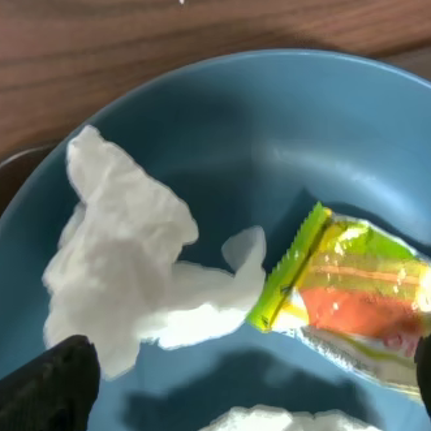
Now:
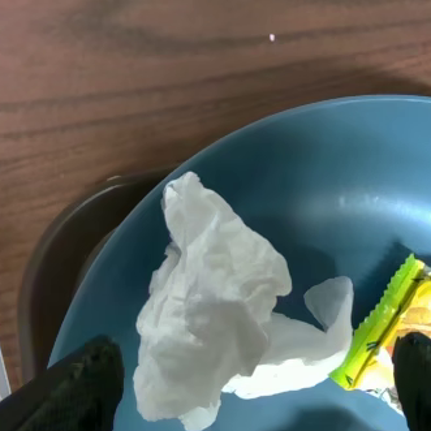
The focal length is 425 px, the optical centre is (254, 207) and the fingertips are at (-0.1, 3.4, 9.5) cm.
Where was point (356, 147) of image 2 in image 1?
[260, 102]
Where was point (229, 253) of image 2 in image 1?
[125, 199]
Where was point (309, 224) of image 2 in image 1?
[225, 179]
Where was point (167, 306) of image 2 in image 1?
[73, 257]
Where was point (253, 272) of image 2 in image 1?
[151, 217]
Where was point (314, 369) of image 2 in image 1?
[229, 314]
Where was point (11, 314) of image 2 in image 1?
out of view
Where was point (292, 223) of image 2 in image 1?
[208, 178]
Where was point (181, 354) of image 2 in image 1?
[86, 298]
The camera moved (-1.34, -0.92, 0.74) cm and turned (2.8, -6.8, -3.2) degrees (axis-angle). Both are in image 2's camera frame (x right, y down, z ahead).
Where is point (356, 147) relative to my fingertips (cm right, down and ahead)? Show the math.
Same point in image 1: (260, 102)
Lens distortion: small
Without the rotation = (260, 102) rotated by (-2.8, 6.8, 3.2) degrees = (316, 125)
Parallax in x = 316 - 356 = -40 px
Pixels from centre = 316 - 254 = 62 px
Depth = (focal length * move right - pixels from centre * move ahead) / parallax = (425 * (-1.34) - 62 * 0.74) / (-40) = (-569.5 - 45.88) / (-40) = -615.38 / (-40) = 15.4 cm
Right of the camera = (x - centre x) * depth / focal length = (356 - 254) * 15.4 / 425 = 3.7 cm
Down from the camera = (y - centre y) * depth / focal length = (147 - 207) * 15.4 / 425 = -2.2 cm
From the fingertips = (right, down, depth) - fingertips = (3.7, -2.2, 15.4) - (-0.1, 3.4, 9.5) = (3.8, -5.6, 5.9) cm
Between the fingers? no
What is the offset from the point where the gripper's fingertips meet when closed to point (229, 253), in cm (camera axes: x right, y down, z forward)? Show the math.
Same point in image 1: (125, 199)
Lens distortion: small
Without the rotation = (125, 199) rotated by (-2.8, 6.8, 3.2) degrees = (178, 214)
Parallax in x = 178 - 229 = -51 px
Pixels from centre = 178 - 254 = -76 px
Depth = (focal length * move right - pixels from centre * move ahead) / parallax = (425 * (-1.34) - (-76) * 0.74) / (-51) = (-569.5 - (-56.24)) / (-51) = -513.26 / (-51) = 10.1 cm
Right of the camera = (x - centre x) * depth / focal length = (229 - 254) * 10.1 / 425 = -0.6 cm
Down from the camera = (y - centre y) * depth / focal length = (253 - 207) * 10.1 / 425 = 1.1 cm
From the fingertips = (right, down, depth) - fingertips = (-0.6, 1.1, 10.1) - (-0.1, 3.4, 9.5) = (-0.5, -2.3, 0.6) cm
Between the fingers? no
